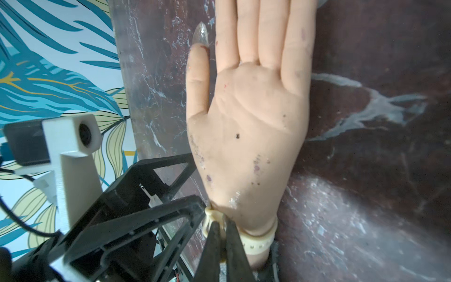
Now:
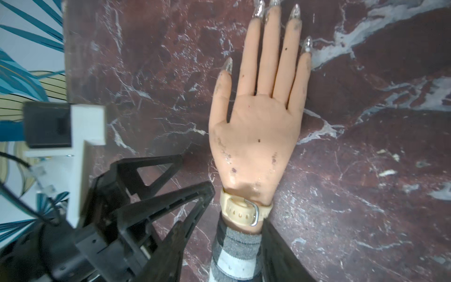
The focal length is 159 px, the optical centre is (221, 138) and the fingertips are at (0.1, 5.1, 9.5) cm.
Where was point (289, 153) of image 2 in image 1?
[287, 156]
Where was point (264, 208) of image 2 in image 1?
[252, 239]
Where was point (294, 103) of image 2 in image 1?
[287, 65]
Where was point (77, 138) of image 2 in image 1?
[53, 153]
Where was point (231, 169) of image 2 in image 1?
[206, 176]
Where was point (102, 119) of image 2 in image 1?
[74, 130]
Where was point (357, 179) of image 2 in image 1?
out of view
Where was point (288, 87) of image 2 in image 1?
[276, 38]
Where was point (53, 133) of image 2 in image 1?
[35, 151]
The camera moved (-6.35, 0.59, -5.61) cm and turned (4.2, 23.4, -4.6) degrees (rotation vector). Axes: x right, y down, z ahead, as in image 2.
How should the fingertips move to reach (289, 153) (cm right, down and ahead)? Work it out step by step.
In image 1: (287, 156)
Lens distortion: small
With the camera's turn undone = (287, 156) rotated by (-4.2, -23.4, 4.6) degrees = (217, 169)
Disparity in x = 217 - 289 = -72 px
Pixels from centre = 217 - 221 = -4 px
Depth = (focal length · move right - pixels from centre · move ahead) / disparity = (159 · (-6.35) - (-4) · (-5.61)) / (-72) = (-1009.65 - 22.44) / (-72) = -1032.09 / (-72) = 14.3 cm
Right of the camera = (x - centre x) · depth / focal length = (289 - 221) · 14.3 / 159 = 6.1 cm
Down from the camera = (y - centre y) · depth / focal length = (153 - 138) · 14.3 / 159 = 1.3 cm
From the fingertips = (right, down, depth) - fingertips = (6.1, 1.3, 14.3) - (0.1, 5.1, 9.5) = (6.0, -3.8, 4.8) cm
Between the fingers? no
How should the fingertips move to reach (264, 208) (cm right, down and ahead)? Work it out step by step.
In image 1: (252, 239)
Lens distortion: small
With the camera's turn undone = (252, 239) rotated by (-4.2, -23.4, 4.6) degrees = (177, 258)
Disparity in x = 177 - 264 = -87 px
Pixels from centre = 177 - 221 = -44 px
Depth = (focal length · move right - pixels from centre · move ahead) / disparity = (159 · (-6.35) - (-44) · (-5.61)) / (-87) = (-1009.65 - 246.84) / (-87) = -1256.49 / (-87) = 14.4 cm
Right of the camera ≈ 3.9 cm
Down from the camera ≈ 5.9 cm
From the fingertips = (right, down, depth) - fingertips = (3.9, 5.9, 14.4) - (0.1, 5.1, 9.5) = (3.8, 0.8, 4.9) cm
Between the fingers? no
